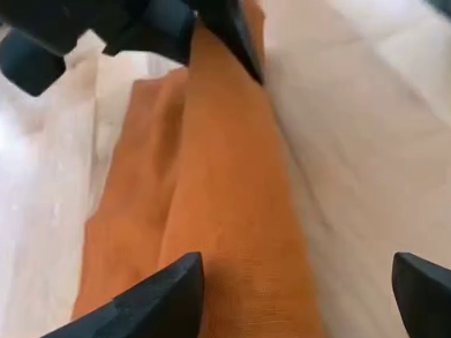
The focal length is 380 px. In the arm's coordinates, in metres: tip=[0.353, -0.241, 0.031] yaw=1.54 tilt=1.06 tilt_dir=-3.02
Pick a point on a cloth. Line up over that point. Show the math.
Cloth: at (196, 196)
Going straight down, the gripper lands at: (308, 300)
Offset right in the picture ≈ -0.038 m
Offset up in the picture ≈ 0.041 m
Picture right, in the arm's axes = (cos(yaw), sin(yaw)) = (cos(1.54), sin(1.54)) = (0.031, 1.000)
Picture up, in the arm's axes = (-sin(yaw), cos(yaw)) = (-1.000, 0.031)
Move = offset right × picture right + offset up × picture up = -0.038 × (0.031, 1.000) + 0.041 × (-1.000, 0.031) = (-0.042, -0.037) m
New position = tip + move = (0.353, -0.241) + (-0.042, -0.037) = (0.311, -0.278) m
Length of the move = √((-0.042)² + (-0.037)²) = 0.056 m
Lined up before moving (within 0.02 m)? 0.056 ≥ 0.02, so no
